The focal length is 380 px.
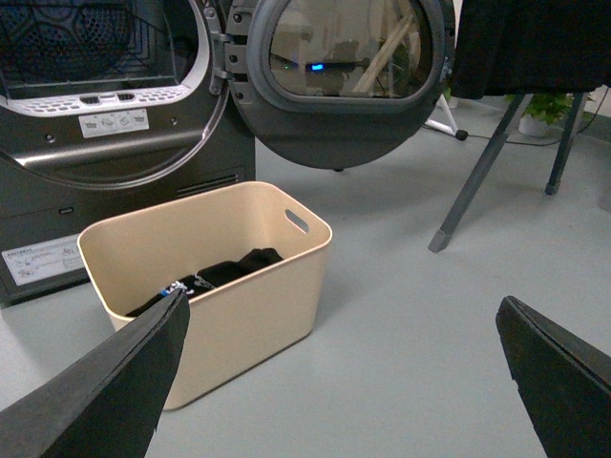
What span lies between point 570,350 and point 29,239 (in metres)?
0.898

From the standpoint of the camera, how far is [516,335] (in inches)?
3.65

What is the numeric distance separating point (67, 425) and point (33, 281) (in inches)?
35.50

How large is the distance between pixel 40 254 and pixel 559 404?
909 mm

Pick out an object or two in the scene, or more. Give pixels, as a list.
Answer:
- hamper (240, 305)

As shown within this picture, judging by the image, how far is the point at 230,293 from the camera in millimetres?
530

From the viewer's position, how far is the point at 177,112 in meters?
0.815

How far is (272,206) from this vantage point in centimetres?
81.5

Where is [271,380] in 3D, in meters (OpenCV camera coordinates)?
(-0.059, 0.254, 0.662)

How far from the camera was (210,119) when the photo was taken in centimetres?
85.0

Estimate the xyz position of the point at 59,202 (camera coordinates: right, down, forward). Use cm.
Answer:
(-48.7, -6.3, 75.0)

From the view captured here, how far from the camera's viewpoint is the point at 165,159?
0.836m

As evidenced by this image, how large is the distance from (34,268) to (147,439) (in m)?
0.866

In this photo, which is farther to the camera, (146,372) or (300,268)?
(300,268)

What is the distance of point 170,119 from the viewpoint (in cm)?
81.4

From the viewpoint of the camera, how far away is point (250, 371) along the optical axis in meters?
0.673

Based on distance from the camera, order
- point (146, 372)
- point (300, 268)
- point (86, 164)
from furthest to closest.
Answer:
point (86, 164), point (300, 268), point (146, 372)

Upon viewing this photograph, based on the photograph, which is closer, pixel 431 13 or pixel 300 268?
pixel 300 268
